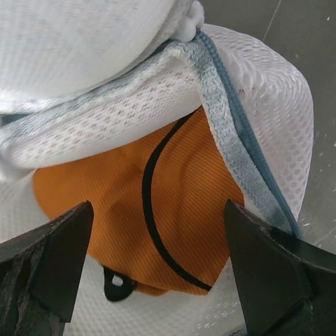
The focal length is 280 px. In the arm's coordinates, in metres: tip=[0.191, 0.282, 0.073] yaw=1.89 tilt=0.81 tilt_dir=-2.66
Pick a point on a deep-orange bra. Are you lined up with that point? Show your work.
Deep-orange bra: pixel (151, 224)
Where the gripper would land if it went straight down: (166, 198)
Error right in the image ≈ -0.009 m
Error up in the image ≈ -0.017 m
Image right, in the arm's axes = (cos(yaw), sin(yaw)) = (cos(1.89), sin(1.89)) = (-0.314, 0.949)
Image up, in the arm's axes = (-sin(yaw), cos(yaw)) = (-0.949, -0.314)
Move = error right * image right + error up * image up = -0.009 * (-0.314, 0.949) + (-0.017) * (-0.949, -0.314) = (0.019, -0.003) m
Goal = tip + move = (0.191, 0.282) + (0.019, -0.003) = (0.210, 0.279) m
Distance to move = sqrt(0.019^2 + (-0.003)^2) = 0.019 m
Lined up (within 0.02 m)? 0.019 < 0.02, so yes
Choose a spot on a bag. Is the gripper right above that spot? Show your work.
Bag: pixel (271, 139)
Where the gripper would land if it went straight down: (166, 198)
Error right in the image ≈ 0.052 m
Error up in the image ≈ 0.036 m
Image right, in the arm's axes = (cos(yaw), sin(yaw)) = (cos(1.89), sin(1.89)) = (-0.314, 0.949)
Image up, in the arm's axes = (-sin(yaw), cos(yaw)) = (-0.949, -0.314)
Move = error right * image right + error up * image up = 0.052 * (-0.314, 0.949) + 0.036 * (-0.949, -0.314) = (-0.050, 0.038) m
Goal = tip + move = (0.191, 0.282) + (-0.050, 0.038) = (0.141, 0.320) m
Distance to move = sqrt((-0.050)^2 + 0.038^2) = 0.063 m
Lined up (within 0.02 m)? 0.063 >= 0.02, so no
